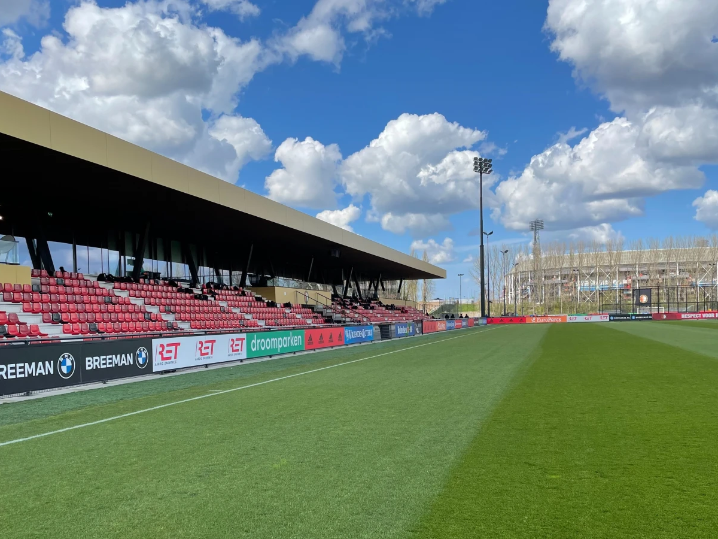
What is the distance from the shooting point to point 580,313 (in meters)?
70.1

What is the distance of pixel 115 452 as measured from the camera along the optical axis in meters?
6.38

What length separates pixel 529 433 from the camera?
21.3 feet

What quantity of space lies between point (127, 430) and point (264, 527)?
454cm

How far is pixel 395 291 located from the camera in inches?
2881

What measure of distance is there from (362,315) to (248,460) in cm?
3560

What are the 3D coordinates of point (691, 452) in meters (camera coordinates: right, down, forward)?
(3.46, 1.90, 5.43)

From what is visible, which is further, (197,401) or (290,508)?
(197,401)

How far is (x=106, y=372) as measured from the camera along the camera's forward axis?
13.0 meters

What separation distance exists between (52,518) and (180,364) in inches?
449

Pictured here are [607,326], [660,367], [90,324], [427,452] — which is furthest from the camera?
[607,326]

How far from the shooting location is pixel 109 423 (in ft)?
26.8

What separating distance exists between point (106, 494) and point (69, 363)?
27.3ft

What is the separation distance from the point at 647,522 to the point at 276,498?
2843 mm

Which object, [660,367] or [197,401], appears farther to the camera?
[660,367]

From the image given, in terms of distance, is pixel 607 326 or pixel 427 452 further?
pixel 607 326

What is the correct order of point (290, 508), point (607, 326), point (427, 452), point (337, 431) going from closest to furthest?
point (290, 508) < point (427, 452) < point (337, 431) < point (607, 326)

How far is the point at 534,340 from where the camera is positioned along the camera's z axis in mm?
26015

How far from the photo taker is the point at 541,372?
42.1ft

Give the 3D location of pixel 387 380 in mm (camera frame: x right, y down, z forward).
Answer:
(662, 2555, 12250)

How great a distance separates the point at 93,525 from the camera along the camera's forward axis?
410 cm

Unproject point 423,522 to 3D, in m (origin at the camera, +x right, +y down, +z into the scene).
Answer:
(0.47, 1.84, 3.86)

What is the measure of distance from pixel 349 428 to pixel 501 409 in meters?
2.52
